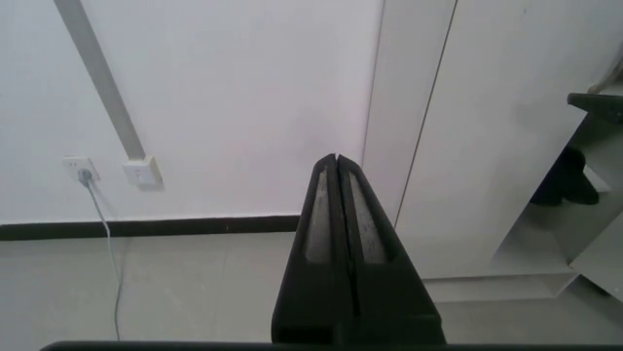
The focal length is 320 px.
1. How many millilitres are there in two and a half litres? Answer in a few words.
2,500 millilitres
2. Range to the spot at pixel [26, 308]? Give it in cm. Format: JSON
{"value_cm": 60.4}
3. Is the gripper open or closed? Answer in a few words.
It is closed.
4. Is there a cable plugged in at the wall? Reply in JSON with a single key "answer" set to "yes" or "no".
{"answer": "yes"}
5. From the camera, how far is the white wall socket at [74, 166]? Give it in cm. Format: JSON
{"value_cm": 58.0}
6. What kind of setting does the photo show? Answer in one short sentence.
It shows an indoor room with a white wall and a pale floor.
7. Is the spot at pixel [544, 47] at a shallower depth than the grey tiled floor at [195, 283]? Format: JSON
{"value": true}
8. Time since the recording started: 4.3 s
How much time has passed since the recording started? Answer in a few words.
4.3 seconds
